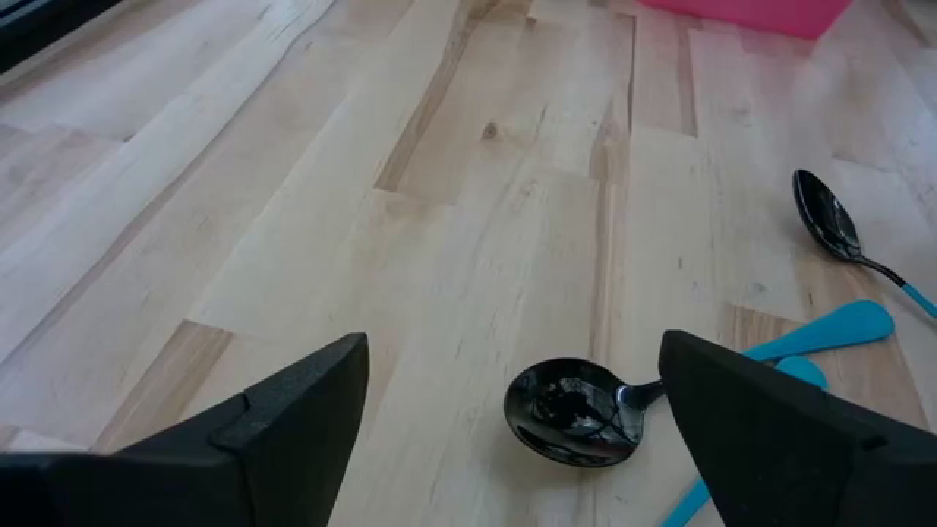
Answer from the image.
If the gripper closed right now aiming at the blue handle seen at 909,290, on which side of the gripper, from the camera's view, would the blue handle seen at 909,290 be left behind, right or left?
Right.
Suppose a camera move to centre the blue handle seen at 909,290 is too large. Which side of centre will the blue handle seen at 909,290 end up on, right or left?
Left.
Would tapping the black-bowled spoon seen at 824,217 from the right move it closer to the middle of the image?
Yes.
